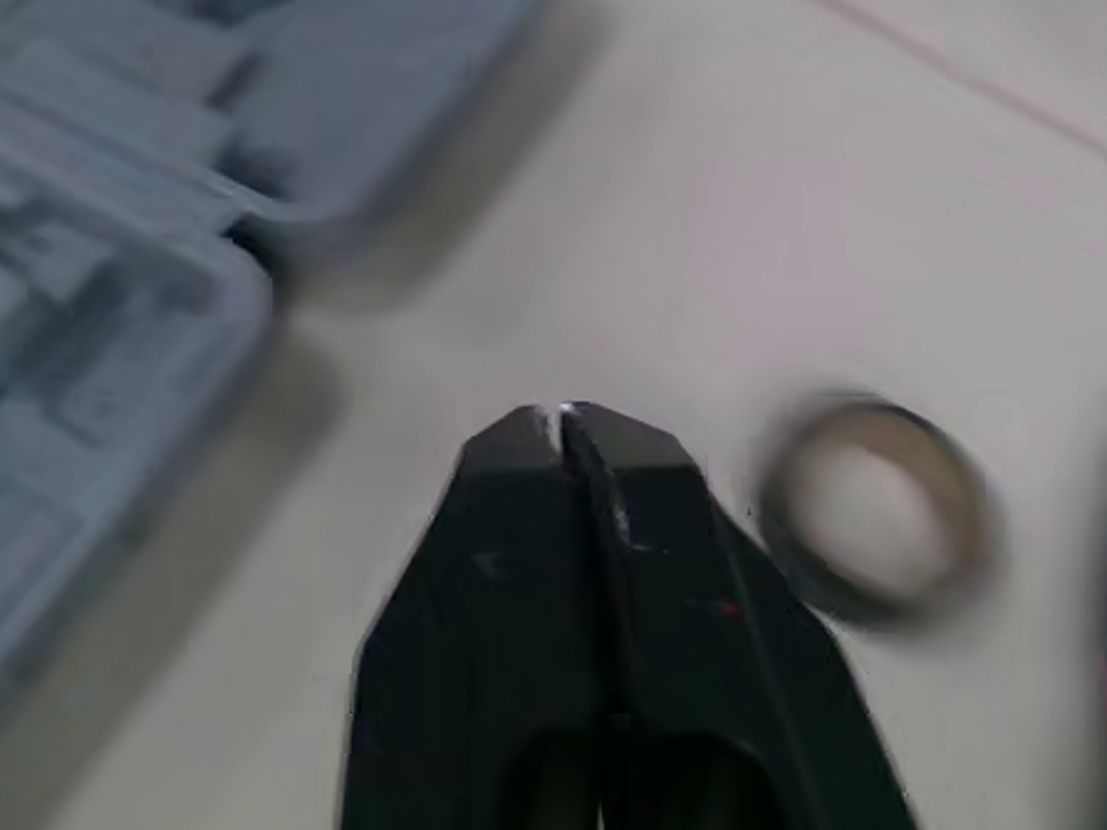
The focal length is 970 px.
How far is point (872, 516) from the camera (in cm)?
18.2
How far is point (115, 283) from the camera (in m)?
0.187
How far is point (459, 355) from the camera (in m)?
0.193
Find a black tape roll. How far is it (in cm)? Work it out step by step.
Pixel: (870, 424)
Edge pixels: (797, 422), (949, 605)
Size in pixels = √((949 - 797)² + (605 - 422)²) = 238 px
True size ≈ 4.3 cm
Distance from the camera = focal length × true size / size in pixels = 970 × 4.3 / 238 = 17.5 cm
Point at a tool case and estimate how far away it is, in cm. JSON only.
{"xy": [50, 45], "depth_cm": 21.8}
